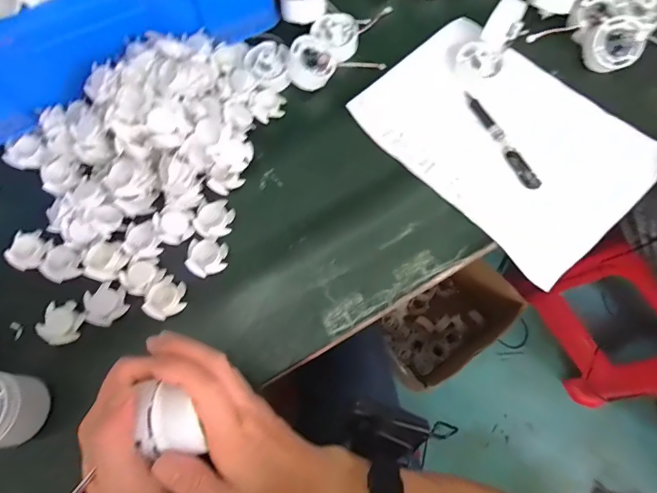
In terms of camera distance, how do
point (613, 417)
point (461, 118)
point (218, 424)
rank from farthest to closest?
point (613, 417), point (461, 118), point (218, 424)

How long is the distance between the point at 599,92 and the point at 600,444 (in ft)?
2.971

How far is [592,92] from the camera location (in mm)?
502

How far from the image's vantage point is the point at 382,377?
59.4 cm

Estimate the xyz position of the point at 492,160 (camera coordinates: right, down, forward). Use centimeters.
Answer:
(18.1, -9.5, 45.4)

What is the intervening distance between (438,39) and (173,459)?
19.91 inches

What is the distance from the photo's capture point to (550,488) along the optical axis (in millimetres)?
996

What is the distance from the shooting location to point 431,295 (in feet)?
3.660

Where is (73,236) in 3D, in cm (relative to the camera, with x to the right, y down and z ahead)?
(-26.1, -1.0, 42.1)

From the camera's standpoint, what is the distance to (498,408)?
1.049 metres

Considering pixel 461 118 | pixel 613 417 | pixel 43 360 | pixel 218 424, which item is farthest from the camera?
pixel 613 417

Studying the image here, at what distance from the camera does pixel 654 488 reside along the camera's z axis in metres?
1.008

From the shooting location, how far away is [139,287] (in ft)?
1.336

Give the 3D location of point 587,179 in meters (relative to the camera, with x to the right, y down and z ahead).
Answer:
(0.281, -0.073, 0.445)

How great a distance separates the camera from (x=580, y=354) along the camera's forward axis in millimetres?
932

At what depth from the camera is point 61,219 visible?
1.372ft

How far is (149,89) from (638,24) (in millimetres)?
536

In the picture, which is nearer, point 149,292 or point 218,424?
point 218,424

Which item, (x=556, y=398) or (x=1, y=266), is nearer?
(x=1, y=266)

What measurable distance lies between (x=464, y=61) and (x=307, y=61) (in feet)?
0.598

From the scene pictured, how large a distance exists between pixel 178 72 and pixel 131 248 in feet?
0.601

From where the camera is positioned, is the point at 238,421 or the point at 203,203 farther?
the point at 203,203

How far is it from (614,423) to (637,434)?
9.1cm
